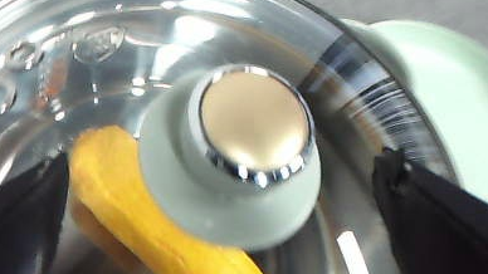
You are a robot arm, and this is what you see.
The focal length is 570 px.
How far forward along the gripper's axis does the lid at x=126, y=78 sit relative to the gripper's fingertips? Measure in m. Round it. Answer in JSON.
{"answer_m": 0.19}
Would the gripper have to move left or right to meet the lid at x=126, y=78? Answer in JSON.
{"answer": "left"}
